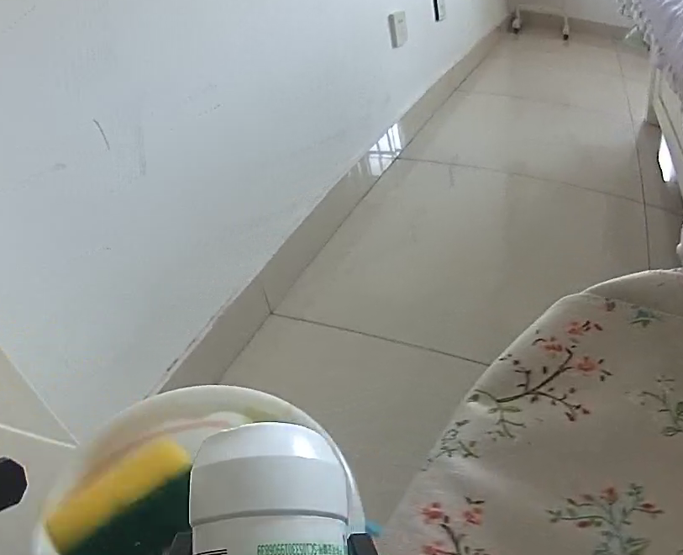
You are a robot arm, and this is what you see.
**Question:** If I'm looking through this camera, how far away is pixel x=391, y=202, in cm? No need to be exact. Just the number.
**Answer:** 107

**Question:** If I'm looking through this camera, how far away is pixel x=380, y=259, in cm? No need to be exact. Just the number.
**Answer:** 92

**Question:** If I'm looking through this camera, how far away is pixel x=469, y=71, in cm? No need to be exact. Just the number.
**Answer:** 179

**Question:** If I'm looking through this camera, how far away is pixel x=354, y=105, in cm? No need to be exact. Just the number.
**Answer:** 103

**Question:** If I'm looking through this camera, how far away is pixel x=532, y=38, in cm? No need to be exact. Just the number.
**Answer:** 230

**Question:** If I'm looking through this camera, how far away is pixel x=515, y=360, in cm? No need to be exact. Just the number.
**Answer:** 26

